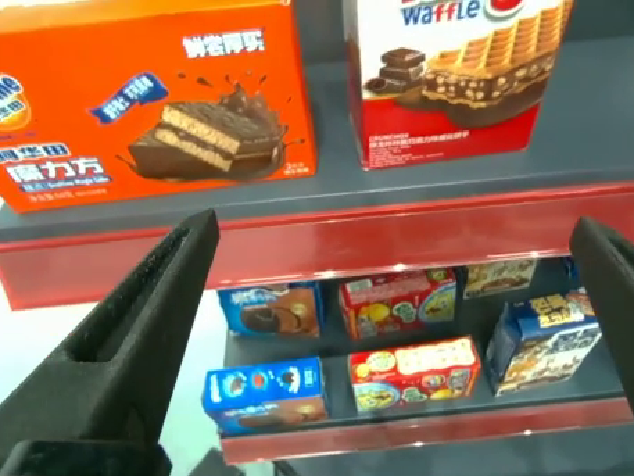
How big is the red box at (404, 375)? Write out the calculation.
Real size ≈ 14.7 cm
Edge pixels: (353, 384), (479, 364)
Size in pixels = √((479 − 353)² + (384 − 364)²) = 128 px
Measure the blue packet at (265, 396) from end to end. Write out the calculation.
Real size ≈ 13.5 cm
Edge pixels: (202, 405), (322, 389)
Size in pixels = √((322 − 202)² + (405 − 389)²) = 121 px
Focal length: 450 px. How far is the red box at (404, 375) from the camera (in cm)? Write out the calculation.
Depth = focal length × real size / size in pixels = 450 × 14.7 / 128 = 51.7 cm
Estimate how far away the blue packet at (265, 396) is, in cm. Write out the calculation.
Depth = focal length × real size / size in pixels = 450 × 13.5 / 121 = 50.2 cm
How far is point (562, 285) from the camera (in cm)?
65.5
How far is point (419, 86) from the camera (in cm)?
22.0
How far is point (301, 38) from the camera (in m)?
0.354
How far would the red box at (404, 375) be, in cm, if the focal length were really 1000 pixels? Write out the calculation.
Depth = focal length × real size / size in pixels = 1000 × 14.7 / 128 = 114.8 cm
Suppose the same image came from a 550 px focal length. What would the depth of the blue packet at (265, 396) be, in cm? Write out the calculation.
Depth = focal length × real size / size in pixels = 550 × 13.5 / 121 = 61.4 cm
